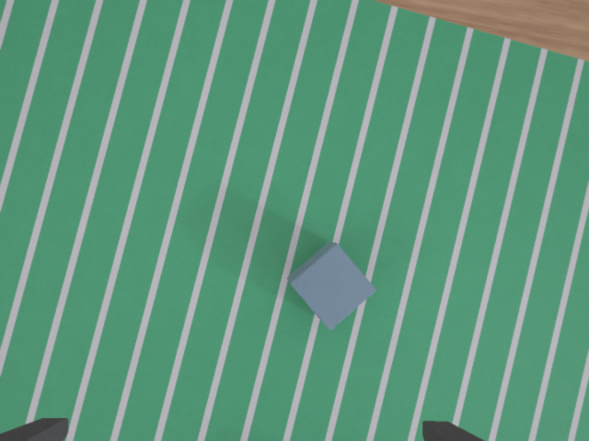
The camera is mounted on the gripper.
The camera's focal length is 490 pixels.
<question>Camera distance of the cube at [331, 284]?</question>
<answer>about 20.4 cm</answer>
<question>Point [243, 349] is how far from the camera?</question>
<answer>about 22.7 cm</answer>
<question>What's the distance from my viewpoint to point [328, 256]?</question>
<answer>about 20.4 cm</answer>
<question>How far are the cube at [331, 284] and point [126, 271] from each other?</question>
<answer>about 9.5 cm</answer>
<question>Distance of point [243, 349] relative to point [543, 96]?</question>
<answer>about 18.9 cm</answer>
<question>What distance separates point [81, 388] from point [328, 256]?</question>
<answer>about 12.7 cm</answer>
